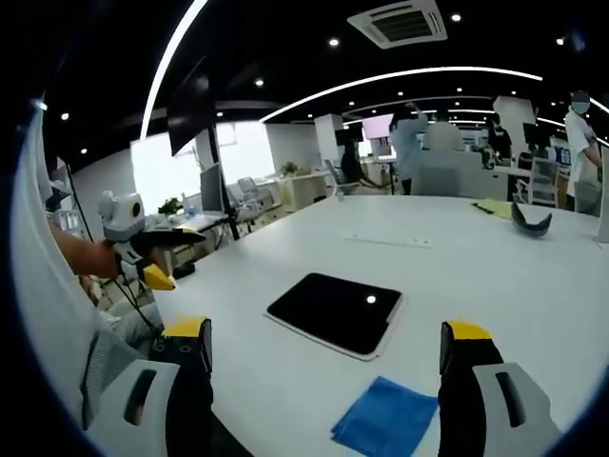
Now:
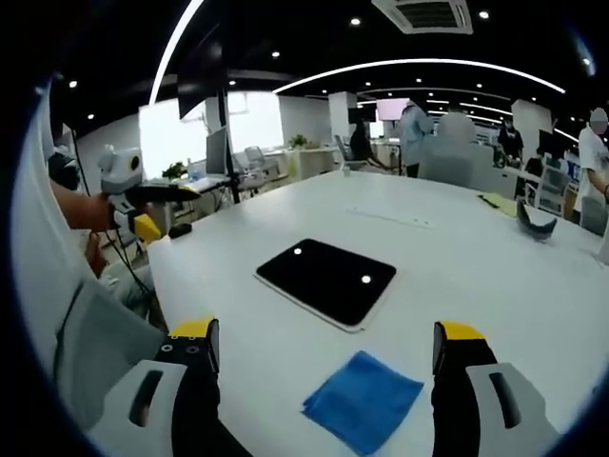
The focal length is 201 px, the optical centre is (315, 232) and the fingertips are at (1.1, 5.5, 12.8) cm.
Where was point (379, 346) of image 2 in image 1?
[395, 369]
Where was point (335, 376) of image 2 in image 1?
[357, 403]
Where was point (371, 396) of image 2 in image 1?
[393, 415]
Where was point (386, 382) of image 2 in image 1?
[406, 401]
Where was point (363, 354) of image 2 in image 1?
[382, 379]
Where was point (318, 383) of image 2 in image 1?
[342, 411]
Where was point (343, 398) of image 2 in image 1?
[368, 421]
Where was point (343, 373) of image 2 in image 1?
[365, 399]
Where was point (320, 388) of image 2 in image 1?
[345, 416]
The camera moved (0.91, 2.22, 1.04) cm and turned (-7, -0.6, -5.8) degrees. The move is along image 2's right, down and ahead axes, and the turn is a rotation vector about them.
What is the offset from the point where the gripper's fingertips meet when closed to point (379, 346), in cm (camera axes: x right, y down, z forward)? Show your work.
Match in image 1: (395, 369)
Lens distortion: too large to triangulate
Estimated depth: about 21.8 cm
Right of the camera: about 8.1 cm
Down from the camera: about 14.5 cm
From the fingertips = (right, down, depth) - fingertips = (8.1, 14.5, 21.8) - (1.1, 5.5, 12.8) = (7.0, 9.0, 9.0) cm
If I closed now, would that point be between the fingertips? no
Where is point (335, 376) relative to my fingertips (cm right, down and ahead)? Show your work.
Match in image 1: (357, 403)
Lens distortion: too large to triangulate
Estimated depth: about 17.8 cm
Right of the camera: about 2.1 cm
Down from the camera: about 15.8 cm
From the fingertips = (right, down, depth) - fingertips = (2.1, 15.8, 17.8) - (1.1, 5.5, 12.8) = (1.0, 10.3, 5.0) cm
If I closed now, would that point be between the fingertips? no
